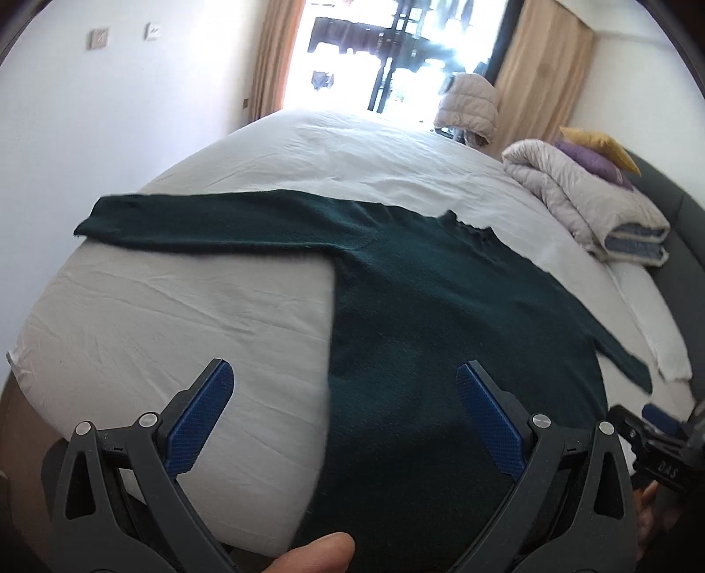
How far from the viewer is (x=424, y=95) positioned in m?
2.75

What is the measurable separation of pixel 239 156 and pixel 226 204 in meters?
0.23

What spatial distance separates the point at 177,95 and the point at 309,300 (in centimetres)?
168.7

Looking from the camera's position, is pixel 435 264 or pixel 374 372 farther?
pixel 435 264

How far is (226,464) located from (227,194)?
374 millimetres

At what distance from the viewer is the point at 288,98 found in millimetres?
2302

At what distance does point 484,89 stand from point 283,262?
255.2 centimetres

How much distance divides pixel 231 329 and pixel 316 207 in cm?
24.2

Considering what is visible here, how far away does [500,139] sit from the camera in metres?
2.02

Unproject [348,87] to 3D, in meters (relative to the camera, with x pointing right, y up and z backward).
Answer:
(0.050, 2.689, -2.993)

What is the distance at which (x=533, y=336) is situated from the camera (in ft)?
1.14

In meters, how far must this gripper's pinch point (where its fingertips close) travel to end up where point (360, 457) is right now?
0.11

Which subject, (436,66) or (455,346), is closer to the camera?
(455,346)

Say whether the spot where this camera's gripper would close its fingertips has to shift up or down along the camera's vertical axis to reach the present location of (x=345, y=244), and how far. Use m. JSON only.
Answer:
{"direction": "up", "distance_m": 0.091}

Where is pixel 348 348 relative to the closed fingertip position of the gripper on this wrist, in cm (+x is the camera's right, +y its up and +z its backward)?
(0.4, -2.6, -12.7)

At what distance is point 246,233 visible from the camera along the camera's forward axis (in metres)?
0.34

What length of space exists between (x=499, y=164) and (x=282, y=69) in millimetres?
1990

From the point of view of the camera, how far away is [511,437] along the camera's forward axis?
0.206 feet

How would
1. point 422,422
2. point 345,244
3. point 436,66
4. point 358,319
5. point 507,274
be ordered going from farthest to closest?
point 436,66
point 507,274
point 345,244
point 358,319
point 422,422

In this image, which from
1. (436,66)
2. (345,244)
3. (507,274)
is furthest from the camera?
(436,66)

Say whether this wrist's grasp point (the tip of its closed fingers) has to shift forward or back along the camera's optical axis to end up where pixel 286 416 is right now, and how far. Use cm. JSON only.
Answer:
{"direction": "forward", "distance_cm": 7.5}

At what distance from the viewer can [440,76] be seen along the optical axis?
249.7 cm

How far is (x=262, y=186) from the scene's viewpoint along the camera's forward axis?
0.46m

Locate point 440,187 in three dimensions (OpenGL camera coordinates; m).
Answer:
(0.277, 0.284, -0.721)

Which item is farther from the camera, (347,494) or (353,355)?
(353,355)

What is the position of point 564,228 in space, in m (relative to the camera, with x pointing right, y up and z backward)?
(1.027, 0.268, -0.953)

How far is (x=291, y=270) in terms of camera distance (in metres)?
0.32
